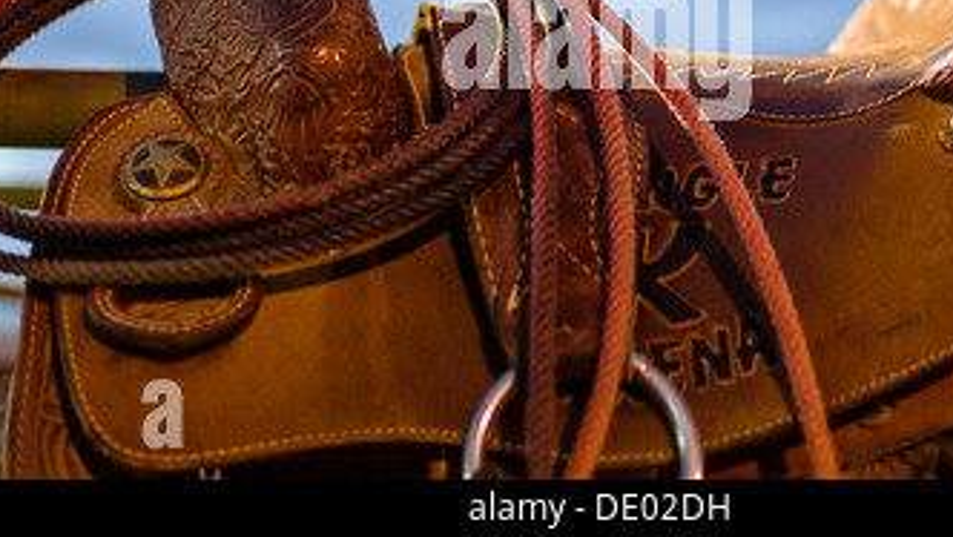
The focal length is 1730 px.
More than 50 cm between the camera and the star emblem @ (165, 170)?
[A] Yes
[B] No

[A] Yes

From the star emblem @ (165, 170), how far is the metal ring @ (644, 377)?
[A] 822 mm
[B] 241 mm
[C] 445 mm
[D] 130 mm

[B] 241 mm

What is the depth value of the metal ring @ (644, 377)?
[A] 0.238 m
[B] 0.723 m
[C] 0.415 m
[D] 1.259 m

[B] 0.723 m

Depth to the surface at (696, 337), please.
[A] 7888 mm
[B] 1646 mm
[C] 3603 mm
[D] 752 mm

[D] 752 mm

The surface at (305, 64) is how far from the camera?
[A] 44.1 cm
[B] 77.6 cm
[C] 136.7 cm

[B] 77.6 cm

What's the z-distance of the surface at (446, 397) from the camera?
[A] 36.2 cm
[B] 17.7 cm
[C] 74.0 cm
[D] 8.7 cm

[C] 74.0 cm

